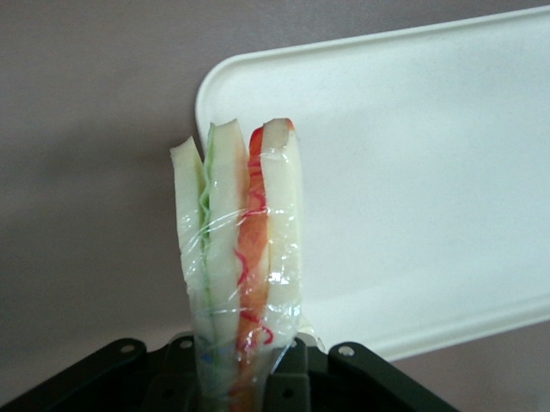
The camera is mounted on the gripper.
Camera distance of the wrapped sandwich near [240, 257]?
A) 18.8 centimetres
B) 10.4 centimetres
B
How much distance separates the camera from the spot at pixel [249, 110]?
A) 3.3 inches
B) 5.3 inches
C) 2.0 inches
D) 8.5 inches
D
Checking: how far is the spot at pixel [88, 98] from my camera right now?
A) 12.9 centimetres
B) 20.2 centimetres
B
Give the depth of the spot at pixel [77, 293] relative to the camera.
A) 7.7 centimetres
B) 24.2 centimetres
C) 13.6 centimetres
B
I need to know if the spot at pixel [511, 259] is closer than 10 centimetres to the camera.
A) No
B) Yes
A
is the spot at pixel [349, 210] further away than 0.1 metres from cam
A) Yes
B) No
A
